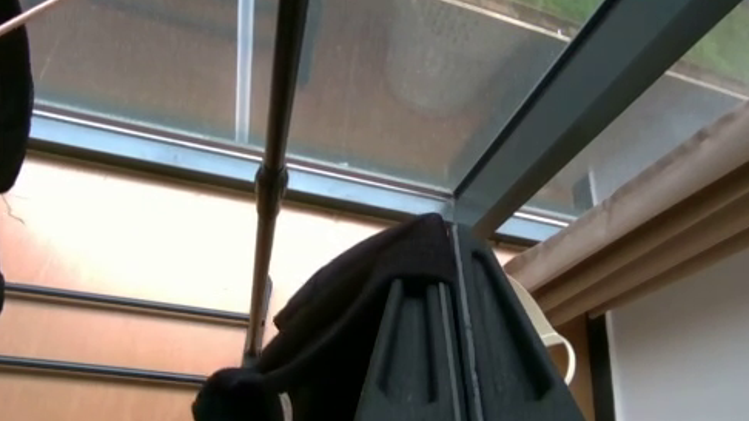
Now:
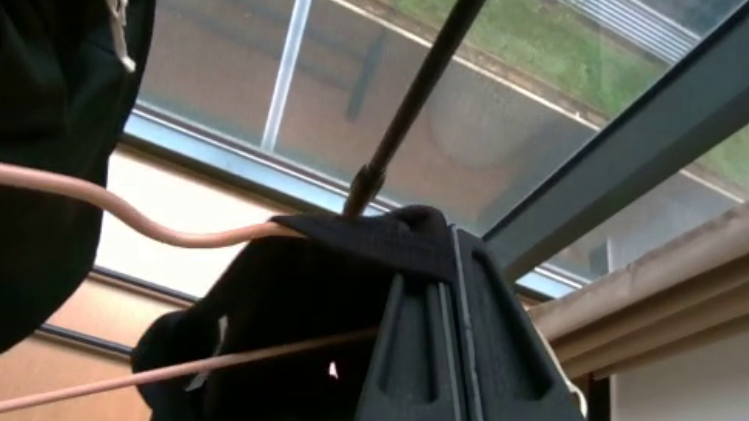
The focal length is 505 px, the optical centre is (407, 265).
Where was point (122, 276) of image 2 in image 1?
[85, 295]
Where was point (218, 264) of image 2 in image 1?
[183, 265]
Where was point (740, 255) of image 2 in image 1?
[717, 177]
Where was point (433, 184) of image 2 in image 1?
[394, 144]
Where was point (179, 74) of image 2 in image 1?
[101, 72]
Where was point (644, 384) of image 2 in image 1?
[640, 319]
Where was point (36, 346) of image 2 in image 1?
[9, 380]
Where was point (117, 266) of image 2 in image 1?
[78, 285]
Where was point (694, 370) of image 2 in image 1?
[687, 299]
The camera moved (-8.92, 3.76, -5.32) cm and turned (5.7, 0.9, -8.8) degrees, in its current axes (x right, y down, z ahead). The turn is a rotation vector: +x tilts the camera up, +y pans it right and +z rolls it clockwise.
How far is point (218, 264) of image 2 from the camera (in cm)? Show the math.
Match in image 1: (183, 265)
Lens distortion: small
Corrected for the turn = (183, 265) rotated by (-5.7, -0.9, 8.8) degrees = (172, 280)
Disparity in x = 172 − 218 = -46 px
Pixels from centre = 172 − 407 = -235 px
Depth = (focal length × move right − pixels from centre × move ahead) ÷ disparity = (505 × (-8.92) − (-235) × (-5.32)) ÷ (-46) = (-4504.6 − 1250.2) ÷ (-46) = -5754.8 ÷ (-46) = 125.1 cm
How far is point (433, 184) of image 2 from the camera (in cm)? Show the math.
Match in image 1: (394, 144)
Lens distortion: small
Corrected for the turn = (394, 144) rotated by (-5.7, -0.9, 8.8) degrees = (401, 195)
Disparity in x = 401 − 433 = -32 px
Pixels from centre = 401 − 407 = -6 px
Depth = (focal length × move right − pixels from centre × move ahead) ÷ disparity = (505 × (-8.92) − (-6) × (-5.32)) ÷ (-32) = (-4504.6 − 31.92) ÷ (-32) = -4536.52 ÷ (-32) = 141.8 cm
